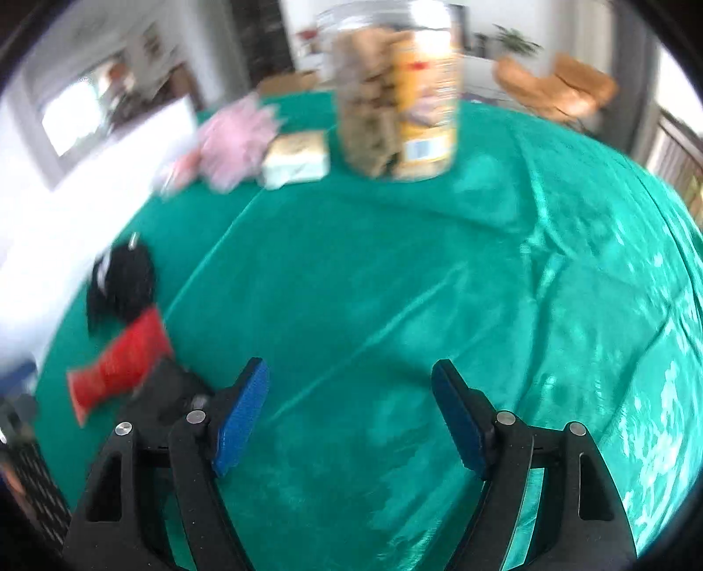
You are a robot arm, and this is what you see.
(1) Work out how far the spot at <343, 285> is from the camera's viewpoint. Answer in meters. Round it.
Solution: 0.15 meters
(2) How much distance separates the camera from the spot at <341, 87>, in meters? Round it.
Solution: 0.16 meters
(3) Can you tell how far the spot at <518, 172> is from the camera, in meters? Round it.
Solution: 0.20 meters
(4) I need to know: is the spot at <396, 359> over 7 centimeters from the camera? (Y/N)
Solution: Y
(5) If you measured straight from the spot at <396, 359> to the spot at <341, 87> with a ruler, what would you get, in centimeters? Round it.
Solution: 19 centimeters
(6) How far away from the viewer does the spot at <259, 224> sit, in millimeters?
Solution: 194 millimeters
